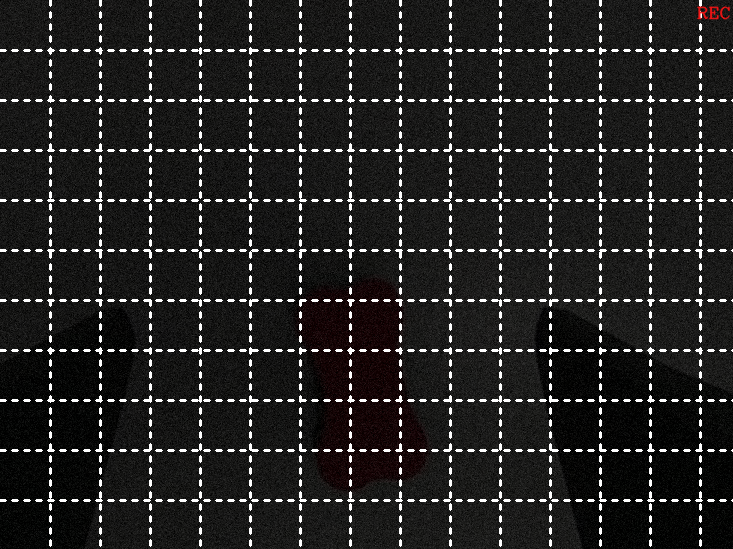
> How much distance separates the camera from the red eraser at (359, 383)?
around 26.1 centimetres
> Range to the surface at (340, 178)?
around 27.5 centimetres
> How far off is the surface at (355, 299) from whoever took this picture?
around 26.1 centimetres
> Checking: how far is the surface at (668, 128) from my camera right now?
around 28.2 centimetres
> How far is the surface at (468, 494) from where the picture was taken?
around 28.1 centimetres
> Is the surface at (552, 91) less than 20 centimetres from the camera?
no
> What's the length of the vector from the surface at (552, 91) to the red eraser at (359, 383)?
around 13.3 centimetres
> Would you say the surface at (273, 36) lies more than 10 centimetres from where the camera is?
yes
